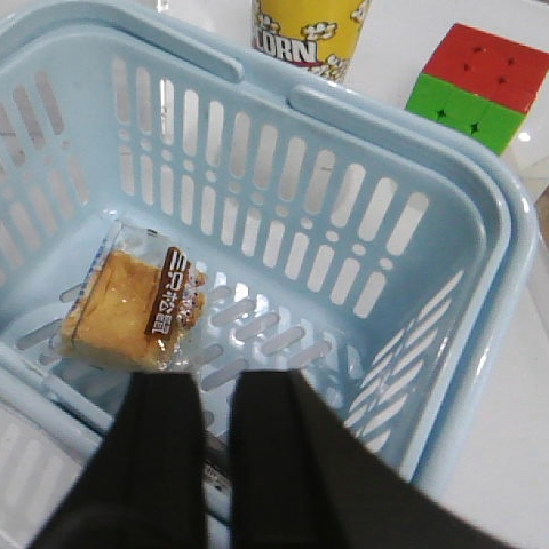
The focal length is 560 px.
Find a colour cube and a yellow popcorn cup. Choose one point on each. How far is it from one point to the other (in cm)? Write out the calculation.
Colour cube: at (482, 84), depth ≈ 45.3 cm
Yellow popcorn cup: at (305, 28), depth ≈ 45.5 cm
Offset in the image plane ≈ 14.7 cm
Depth offset = 45.5 - 45.3 = 0.2 cm
Total distance = sqrt(offset in the image plane^2 + depth offset^2) = sqrt(14.7^2 + 0.2^2) = 14.7 cm
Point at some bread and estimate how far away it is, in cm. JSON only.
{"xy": [134, 310], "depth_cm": 38.1}
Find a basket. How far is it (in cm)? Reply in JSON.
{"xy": [357, 127], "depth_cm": 30.4}
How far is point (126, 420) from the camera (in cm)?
9.6
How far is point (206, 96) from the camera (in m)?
0.345
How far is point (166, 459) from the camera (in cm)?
8.6
